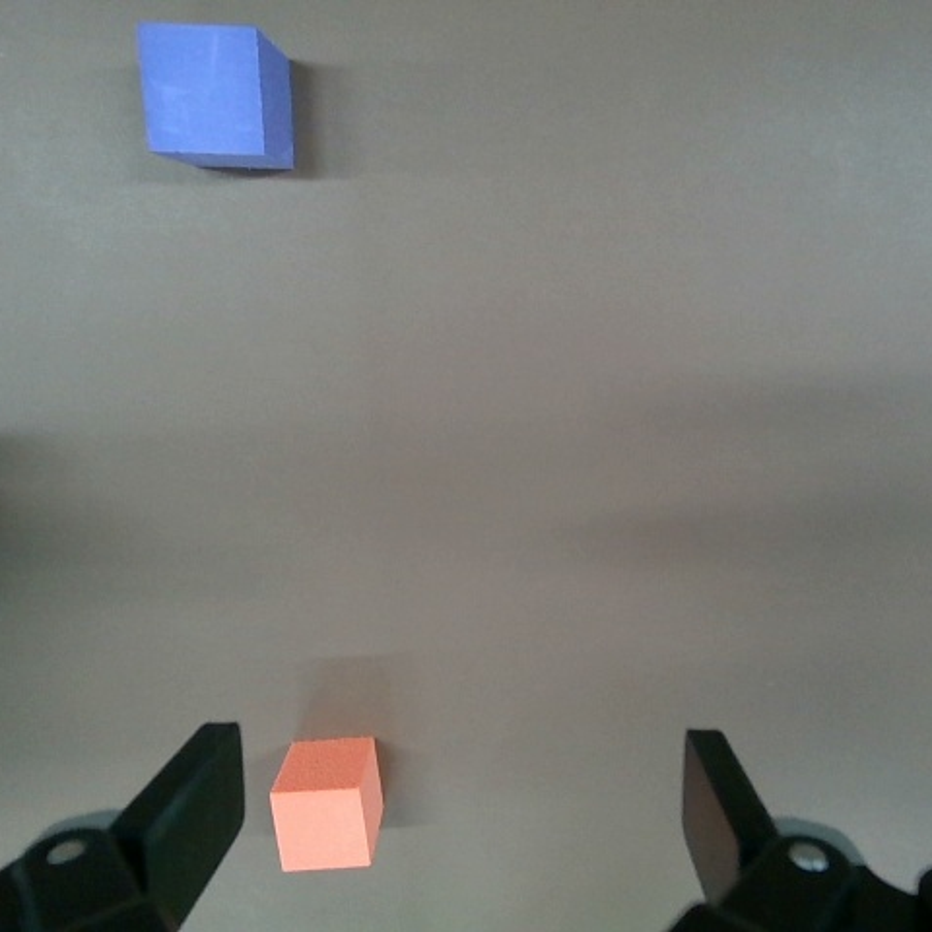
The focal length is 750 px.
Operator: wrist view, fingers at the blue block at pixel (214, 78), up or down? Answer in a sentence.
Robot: For pointing at the blue block at pixel (214, 78), the required shift in the wrist image is up.
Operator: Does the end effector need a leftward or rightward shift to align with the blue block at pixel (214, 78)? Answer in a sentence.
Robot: To center on the blue block at pixel (214, 78), the arm must translate left.
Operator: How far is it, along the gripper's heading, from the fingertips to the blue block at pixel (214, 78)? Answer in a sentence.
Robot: Projected onto the approach axis, the distance from the fingertips to the blue block at pixel (214, 78) comes to 24.3 centimetres.
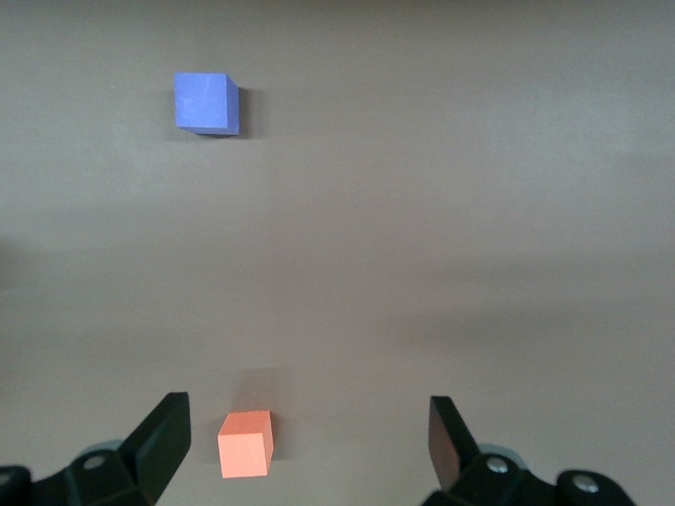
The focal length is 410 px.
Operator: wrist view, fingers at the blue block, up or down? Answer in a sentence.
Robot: For pointing at the blue block, the required shift in the wrist image is up.
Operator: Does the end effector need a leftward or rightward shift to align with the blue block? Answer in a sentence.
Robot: To center on the blue block, the arm must translate left.
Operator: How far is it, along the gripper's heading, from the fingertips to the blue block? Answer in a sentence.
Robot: Projected onto the approach axis, the distance from the fingertips to the blue block comes to 33.0 centimetres.
